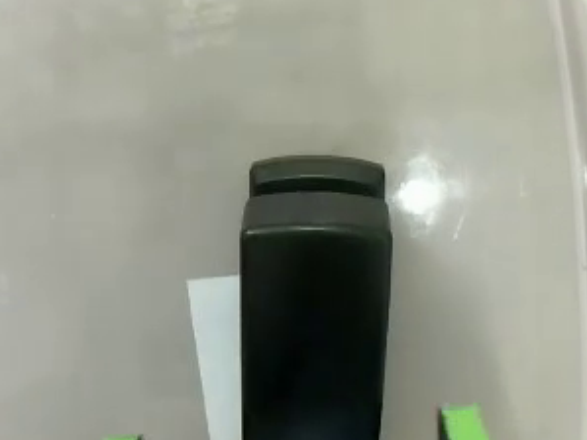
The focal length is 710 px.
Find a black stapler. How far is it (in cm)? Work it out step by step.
Pixel: (315, 403)
Opposite edges: (242, 399), (381, 399)
Span in the image = 381 - 242 = 139 px
Real span ≈ 2.8 cm
Depth = focal length * real span / span in the image = 710 * 2.8 / 139 = 14.3 cm
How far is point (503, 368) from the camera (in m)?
0.180
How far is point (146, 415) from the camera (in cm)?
19.2
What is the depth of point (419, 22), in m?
0.167
